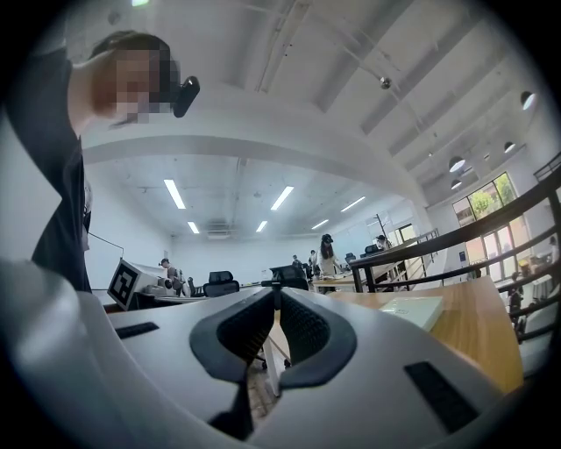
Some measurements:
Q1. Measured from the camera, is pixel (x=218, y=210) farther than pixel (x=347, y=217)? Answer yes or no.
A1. no

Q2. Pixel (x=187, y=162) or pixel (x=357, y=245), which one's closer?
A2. pixel (x=187, y=162)

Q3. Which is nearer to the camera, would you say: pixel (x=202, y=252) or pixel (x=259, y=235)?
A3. pixel (x=202, y=252)

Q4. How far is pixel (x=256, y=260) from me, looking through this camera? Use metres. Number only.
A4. 6.2

